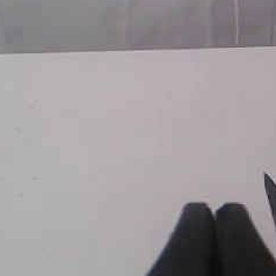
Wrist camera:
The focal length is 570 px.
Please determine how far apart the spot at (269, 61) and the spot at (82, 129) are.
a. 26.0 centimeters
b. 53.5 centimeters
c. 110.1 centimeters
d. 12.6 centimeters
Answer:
a
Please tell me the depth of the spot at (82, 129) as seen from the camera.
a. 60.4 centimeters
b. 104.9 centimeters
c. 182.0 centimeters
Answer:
a
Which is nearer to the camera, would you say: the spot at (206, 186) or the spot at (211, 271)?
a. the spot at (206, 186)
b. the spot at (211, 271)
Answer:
b
